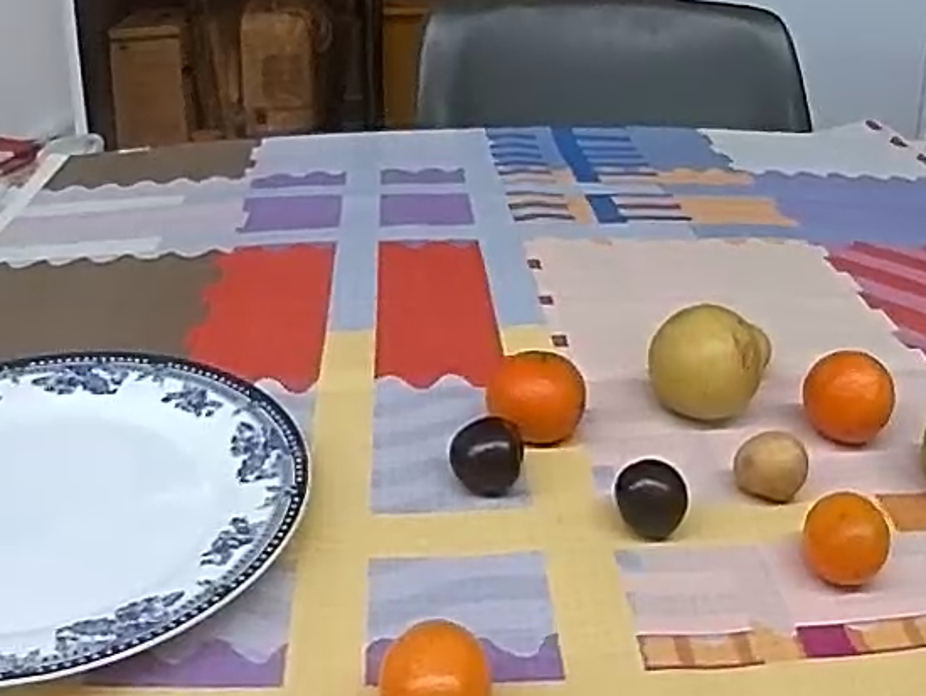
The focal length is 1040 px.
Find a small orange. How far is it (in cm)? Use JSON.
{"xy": [436, 673], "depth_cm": 27.7}
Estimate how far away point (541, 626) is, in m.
0.328
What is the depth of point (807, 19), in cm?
127.2
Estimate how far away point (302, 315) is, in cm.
53.2
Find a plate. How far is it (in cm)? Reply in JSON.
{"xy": [26, 521], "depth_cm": 37.6}
